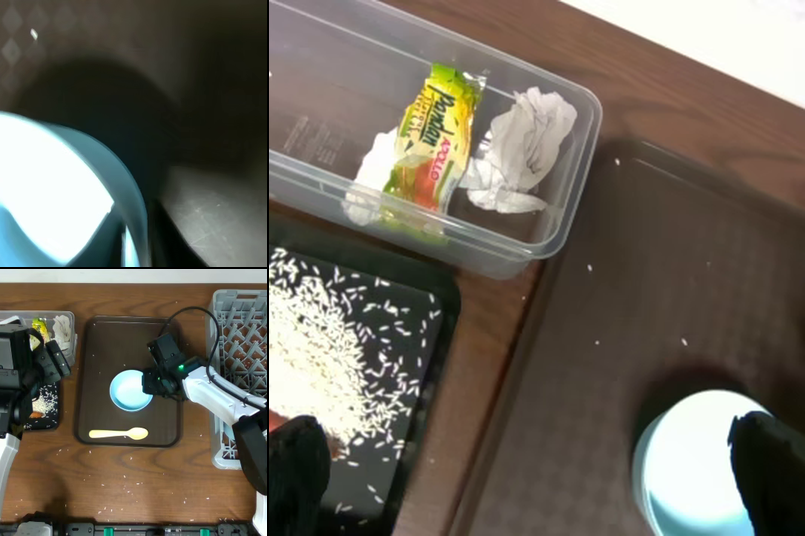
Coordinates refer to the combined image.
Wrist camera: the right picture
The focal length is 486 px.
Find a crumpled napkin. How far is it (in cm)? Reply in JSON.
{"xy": [522, 149], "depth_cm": 35.7}
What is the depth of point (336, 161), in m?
0.38
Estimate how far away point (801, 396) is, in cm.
40.6
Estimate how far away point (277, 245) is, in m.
0.35
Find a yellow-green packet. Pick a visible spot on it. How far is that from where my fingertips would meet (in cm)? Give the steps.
Where the fingertips would meet: pixel (520, 440), depth ~ 9.5 cm
Yellow-green packet: pixel (430, 134), depth ~ 35.5 cm
Ahead = object depth - fingertip depth = 35.5 - 9.5 = 26.0 cm
Right of the fingertips ~ -6.9 cm
Down from the fingertips ~ -13.2 cm
Distance = sqrt(ahead**2 + right**2 + down**2) = sqrt(26.0**2 + (-6.9)**2 + (-13.2)**2) = 30.0 cm
